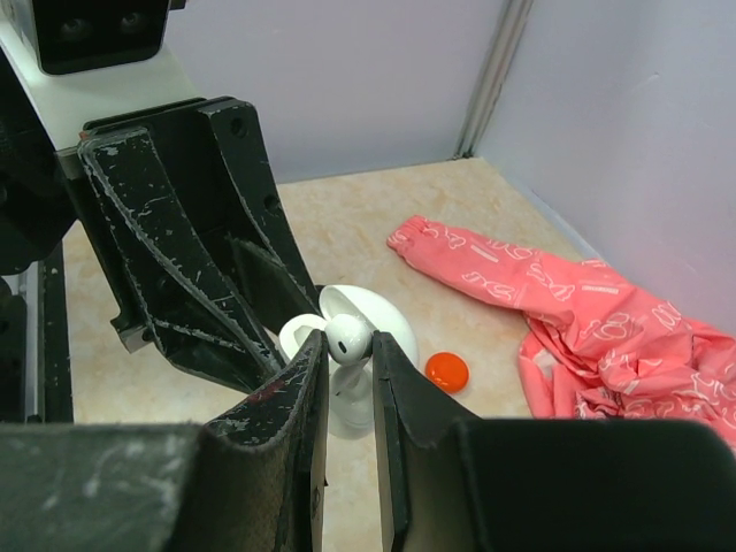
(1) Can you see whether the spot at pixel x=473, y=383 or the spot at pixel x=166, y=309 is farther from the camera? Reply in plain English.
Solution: Of the pair the spot at pixel x=473, y=383 and the spot at pixel x=166, y=309, the one farther out is the spot at pixel x=473, y=383.
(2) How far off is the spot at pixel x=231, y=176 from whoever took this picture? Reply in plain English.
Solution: From the lens, the spot at pixel x=231, y=176 is about 17.3 cm away.
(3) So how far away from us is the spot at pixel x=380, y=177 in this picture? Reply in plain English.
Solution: The camera sees the spot at pixel x=380, y=177 at a depth of 76.6 cm.
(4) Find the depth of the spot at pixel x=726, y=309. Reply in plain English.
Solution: From the viewpoint of this photo, the spot at pixel x=726, y=309 is 55.8 cm away.
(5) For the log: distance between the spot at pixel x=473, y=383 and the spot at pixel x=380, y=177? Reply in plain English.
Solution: From the spot at pixel x=473, y=383 to the spot at pixel x=380, y=177 it is 39.8 cm.
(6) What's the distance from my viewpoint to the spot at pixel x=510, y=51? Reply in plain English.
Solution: The z-distance from the camera to the spot at pixel x=510, y=51 is 77.1 cm.
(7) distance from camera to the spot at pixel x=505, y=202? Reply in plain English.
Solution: Looking through the camera, the spot at pixel x=505, y=202 is about 77.4 cm away.
